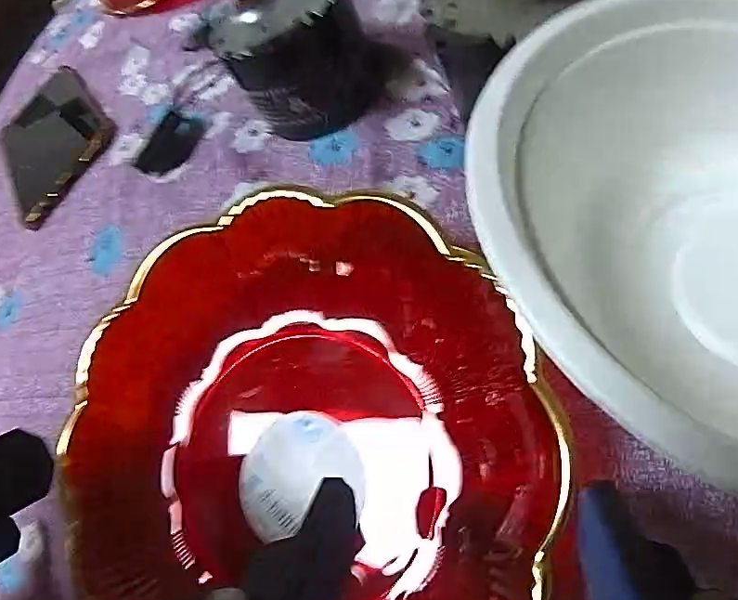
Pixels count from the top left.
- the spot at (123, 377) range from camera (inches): 7.1
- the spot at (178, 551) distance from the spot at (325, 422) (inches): 2.7
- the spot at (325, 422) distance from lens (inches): 6.6
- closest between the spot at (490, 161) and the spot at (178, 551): spot at (490, 161)
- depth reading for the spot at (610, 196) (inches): 5.6
